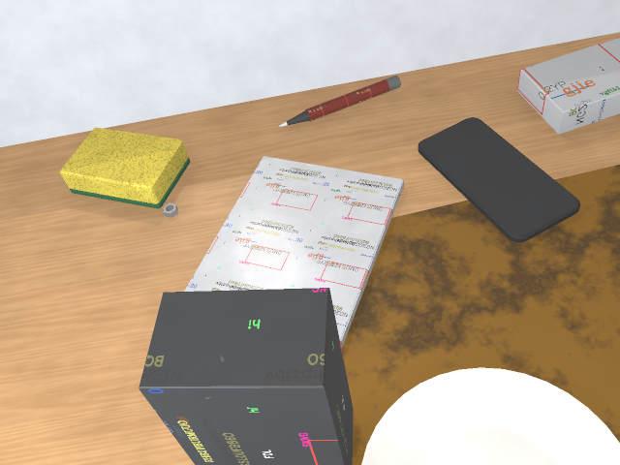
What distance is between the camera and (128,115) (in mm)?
900

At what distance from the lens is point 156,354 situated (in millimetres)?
344

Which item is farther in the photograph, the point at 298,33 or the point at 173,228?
the point at 298,33

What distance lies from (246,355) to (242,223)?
0.281 m

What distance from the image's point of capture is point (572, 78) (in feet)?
2.122

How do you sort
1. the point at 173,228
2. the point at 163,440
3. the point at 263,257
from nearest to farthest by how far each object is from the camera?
the point at 163,440
the point at 263,257
the point at 173,228

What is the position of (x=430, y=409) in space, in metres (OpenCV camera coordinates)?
(0.087, 0.127, 0.457)

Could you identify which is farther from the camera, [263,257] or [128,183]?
[128,183]

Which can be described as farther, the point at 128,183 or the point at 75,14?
the point at 75,14

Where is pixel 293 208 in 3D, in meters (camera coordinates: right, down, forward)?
(-0.016, -0.023, 0.609)

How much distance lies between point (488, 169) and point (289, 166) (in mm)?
197

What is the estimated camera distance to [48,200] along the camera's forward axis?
679mm

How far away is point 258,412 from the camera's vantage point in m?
0.346

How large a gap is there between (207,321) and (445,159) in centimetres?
35.4

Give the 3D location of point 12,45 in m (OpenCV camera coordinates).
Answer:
(-0.375, -0.236, 0.799)

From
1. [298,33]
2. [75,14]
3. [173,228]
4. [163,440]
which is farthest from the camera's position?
[298,33]

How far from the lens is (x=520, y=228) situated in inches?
21.99

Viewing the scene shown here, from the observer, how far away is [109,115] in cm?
89.6

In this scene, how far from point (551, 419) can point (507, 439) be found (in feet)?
0.110

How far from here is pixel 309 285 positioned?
548 mm

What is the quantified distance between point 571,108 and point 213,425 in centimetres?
46.2

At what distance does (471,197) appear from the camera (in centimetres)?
59.1

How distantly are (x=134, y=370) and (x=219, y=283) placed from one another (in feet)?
0.335
